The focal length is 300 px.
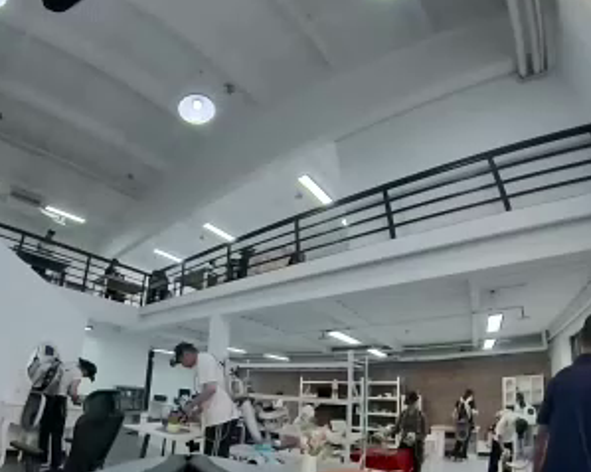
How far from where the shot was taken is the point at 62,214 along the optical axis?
6718mm

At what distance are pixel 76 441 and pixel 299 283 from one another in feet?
10.05

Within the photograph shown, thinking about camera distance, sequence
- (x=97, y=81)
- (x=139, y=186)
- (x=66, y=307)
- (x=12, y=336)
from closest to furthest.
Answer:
(x=12, y=336)
(x=66, y=307)
(x=97, y=81)
(x=139, y=186)

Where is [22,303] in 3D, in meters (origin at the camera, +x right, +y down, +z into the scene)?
(-3.419, 0.698, 2.701)

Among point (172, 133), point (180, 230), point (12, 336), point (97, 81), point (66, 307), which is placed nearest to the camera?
point (12, 336)

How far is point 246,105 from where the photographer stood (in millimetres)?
5383

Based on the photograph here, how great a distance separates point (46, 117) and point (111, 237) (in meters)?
3.94

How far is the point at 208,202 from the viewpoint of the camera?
227.86 inches

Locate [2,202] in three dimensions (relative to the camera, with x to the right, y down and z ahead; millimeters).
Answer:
(-7680, -1455, 5777)

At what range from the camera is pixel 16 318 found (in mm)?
2547

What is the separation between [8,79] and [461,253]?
708.6cm

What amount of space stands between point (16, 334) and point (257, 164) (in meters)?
4.53

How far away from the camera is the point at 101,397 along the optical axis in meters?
1.30

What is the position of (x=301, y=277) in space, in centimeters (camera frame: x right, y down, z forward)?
(8.3, 50.7, 379.1)

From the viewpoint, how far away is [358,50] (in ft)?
15.29

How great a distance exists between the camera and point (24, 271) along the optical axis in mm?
2852

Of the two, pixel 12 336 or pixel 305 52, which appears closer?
pixel 12 336

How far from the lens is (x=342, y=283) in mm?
3542

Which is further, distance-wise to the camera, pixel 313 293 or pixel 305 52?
pixel 305 52

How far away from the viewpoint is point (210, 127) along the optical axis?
18.563 feet

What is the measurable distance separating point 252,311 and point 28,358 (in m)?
3.19

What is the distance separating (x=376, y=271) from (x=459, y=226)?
95.4 centimetres

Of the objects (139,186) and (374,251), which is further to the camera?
(139,186)
